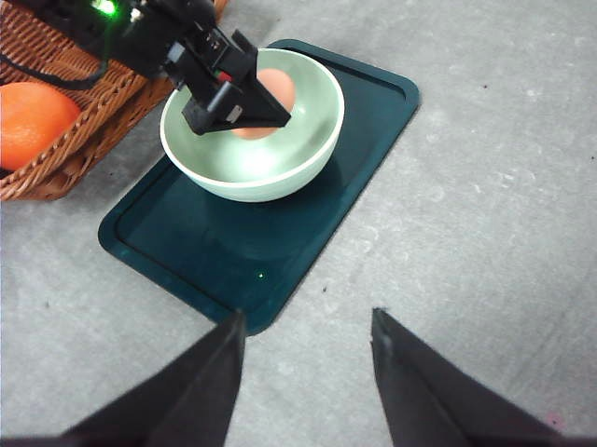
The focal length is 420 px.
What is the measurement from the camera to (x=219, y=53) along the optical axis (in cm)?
24.1

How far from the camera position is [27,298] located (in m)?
0.318

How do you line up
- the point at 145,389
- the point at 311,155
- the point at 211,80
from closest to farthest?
the point at 145,389
the point at 211,80
the point at 311,155

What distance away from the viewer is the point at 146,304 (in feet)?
1.011

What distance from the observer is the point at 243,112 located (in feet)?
0.919

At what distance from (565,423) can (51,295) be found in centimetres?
35.6

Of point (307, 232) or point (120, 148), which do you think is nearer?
point (307, 232)

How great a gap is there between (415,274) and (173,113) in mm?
211

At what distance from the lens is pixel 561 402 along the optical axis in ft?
0.834

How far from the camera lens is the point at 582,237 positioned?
304mm

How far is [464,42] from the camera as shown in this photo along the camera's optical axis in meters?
0.411

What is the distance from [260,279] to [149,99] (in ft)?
0.670

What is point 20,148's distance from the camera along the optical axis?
1.022ft

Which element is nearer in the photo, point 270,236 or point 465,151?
point 270,236

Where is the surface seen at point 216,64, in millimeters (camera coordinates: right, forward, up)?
(-52, 243, 91)

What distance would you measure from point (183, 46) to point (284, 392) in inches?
8.57

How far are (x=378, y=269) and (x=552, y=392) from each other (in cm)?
12.9

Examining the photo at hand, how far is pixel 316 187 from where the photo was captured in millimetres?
340

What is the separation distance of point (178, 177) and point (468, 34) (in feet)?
1.016

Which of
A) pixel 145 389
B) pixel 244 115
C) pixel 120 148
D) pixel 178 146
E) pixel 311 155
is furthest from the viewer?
pixel 120 148

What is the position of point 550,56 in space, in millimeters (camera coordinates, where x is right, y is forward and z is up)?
(226, 392, 154)

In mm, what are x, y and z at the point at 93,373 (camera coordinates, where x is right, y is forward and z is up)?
(-144, 287, -103)

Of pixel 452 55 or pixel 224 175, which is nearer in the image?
pixel 224 175
